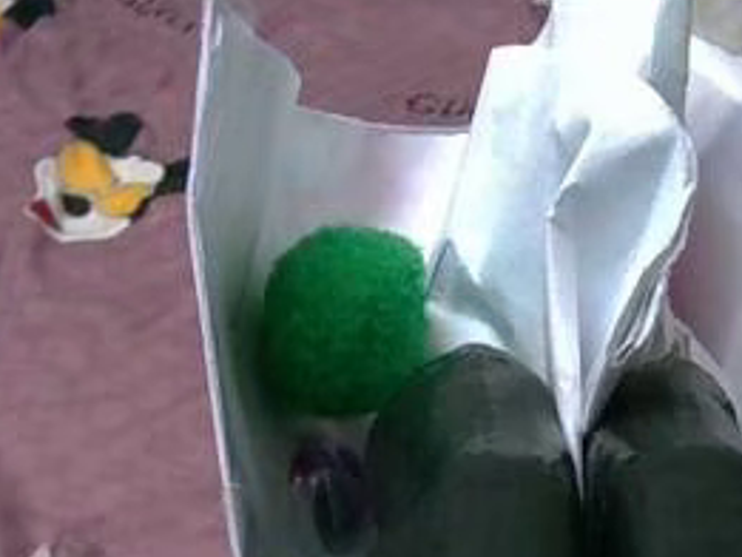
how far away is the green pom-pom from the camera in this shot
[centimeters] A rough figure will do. The depth is 10 centimetres.
